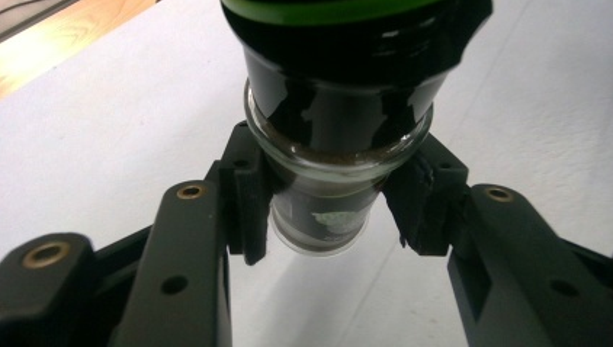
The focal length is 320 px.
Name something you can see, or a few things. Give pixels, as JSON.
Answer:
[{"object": "glass jar", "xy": [333, 135]}]

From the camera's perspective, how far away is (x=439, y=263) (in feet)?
0.608

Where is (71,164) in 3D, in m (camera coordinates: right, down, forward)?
(-0.158, -0.006, 0.211)

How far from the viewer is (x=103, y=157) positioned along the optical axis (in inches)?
8.46

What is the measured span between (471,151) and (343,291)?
0.448 ft

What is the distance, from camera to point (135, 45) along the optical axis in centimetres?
27.0

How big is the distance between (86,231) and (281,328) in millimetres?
131

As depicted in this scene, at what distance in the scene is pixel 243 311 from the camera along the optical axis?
0.170m

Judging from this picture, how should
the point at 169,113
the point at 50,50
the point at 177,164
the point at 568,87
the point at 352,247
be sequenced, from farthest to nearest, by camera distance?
the point at 50,50 → the point at 568,87 → the point at 169,113 → the point at 177,164 → the point at 352,247

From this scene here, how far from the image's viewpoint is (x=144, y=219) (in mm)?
194

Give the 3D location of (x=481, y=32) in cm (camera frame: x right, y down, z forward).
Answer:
(16.5, -13.3, 29.4)

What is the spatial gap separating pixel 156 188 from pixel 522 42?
33.5cm

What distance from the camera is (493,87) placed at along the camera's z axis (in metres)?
0.258

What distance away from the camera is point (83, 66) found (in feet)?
0.840

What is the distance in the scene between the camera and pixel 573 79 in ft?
0.871

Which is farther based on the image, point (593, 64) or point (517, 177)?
point (593, 64)

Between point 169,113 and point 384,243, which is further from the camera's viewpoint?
point 169,113

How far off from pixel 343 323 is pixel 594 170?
0.208 meters
